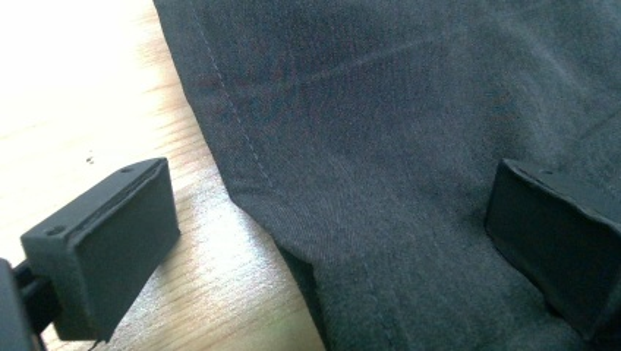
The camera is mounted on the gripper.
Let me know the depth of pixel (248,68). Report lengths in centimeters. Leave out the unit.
9.7
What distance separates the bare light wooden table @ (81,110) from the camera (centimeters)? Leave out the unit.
11.0
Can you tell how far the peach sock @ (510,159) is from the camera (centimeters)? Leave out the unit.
Not in the image
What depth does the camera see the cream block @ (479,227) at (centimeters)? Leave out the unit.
Not in frame
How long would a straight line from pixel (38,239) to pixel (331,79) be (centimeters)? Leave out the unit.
8.2
